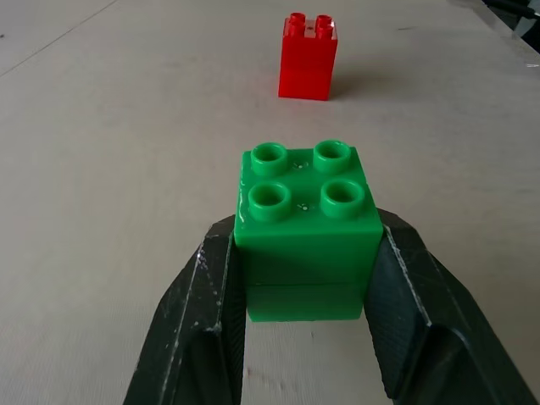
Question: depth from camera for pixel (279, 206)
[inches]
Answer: About 2.9 in.

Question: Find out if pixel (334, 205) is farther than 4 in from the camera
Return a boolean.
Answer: False

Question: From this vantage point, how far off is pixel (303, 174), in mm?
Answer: About 87 mm.

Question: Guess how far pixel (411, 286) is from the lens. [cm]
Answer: About 6.2 cm.

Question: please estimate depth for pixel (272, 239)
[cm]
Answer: About 7.4 cm.

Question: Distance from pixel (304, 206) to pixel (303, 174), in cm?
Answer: About 1.2 cm.

